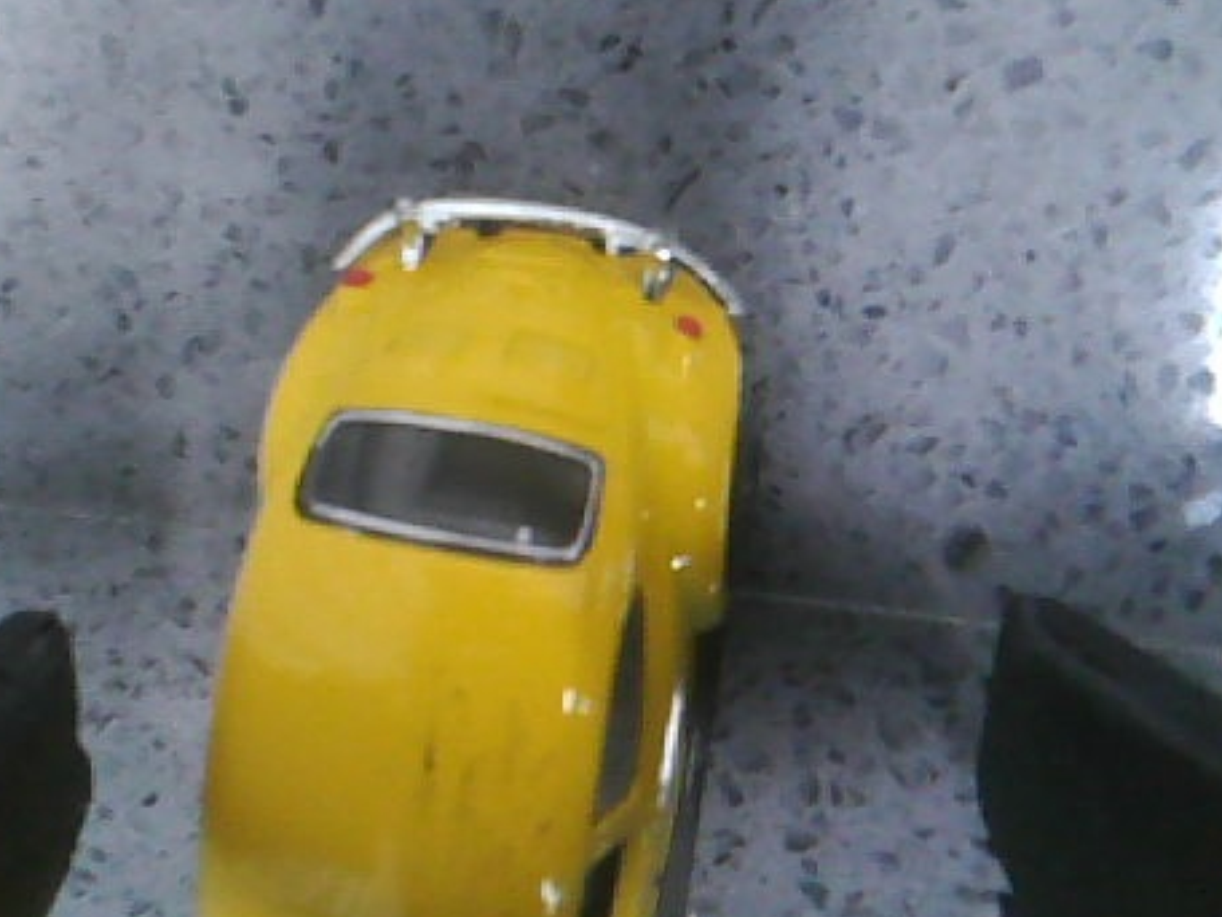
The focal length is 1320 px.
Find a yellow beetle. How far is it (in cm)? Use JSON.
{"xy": [467, 711], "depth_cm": 9.9}
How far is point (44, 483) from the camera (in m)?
0.15
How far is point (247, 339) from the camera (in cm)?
14.5
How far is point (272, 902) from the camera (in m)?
0.10
